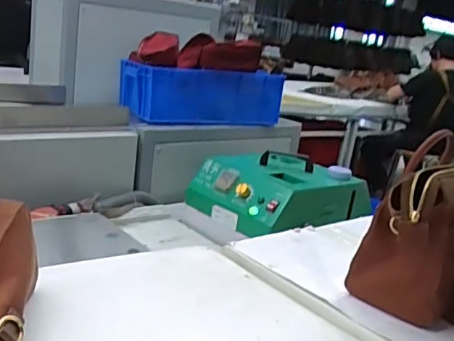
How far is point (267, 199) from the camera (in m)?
1.260
